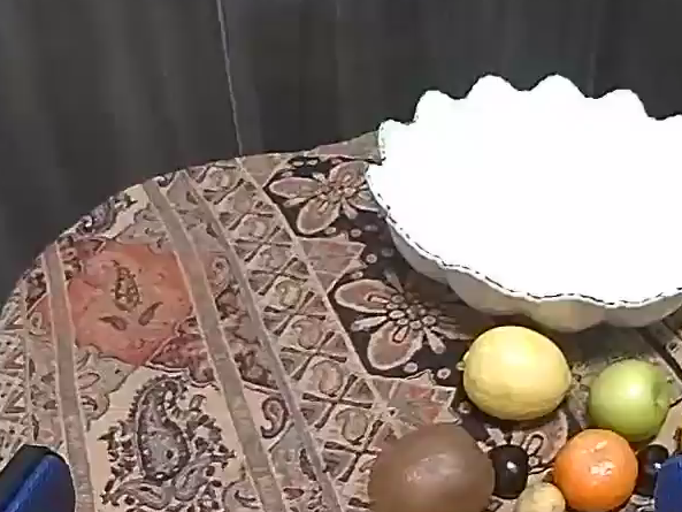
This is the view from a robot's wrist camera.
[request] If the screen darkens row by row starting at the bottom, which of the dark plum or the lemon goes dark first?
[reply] the dark plum
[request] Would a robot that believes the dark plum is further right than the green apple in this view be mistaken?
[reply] yes
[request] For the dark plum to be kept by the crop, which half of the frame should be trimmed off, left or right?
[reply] left
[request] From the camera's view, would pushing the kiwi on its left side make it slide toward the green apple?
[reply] yes
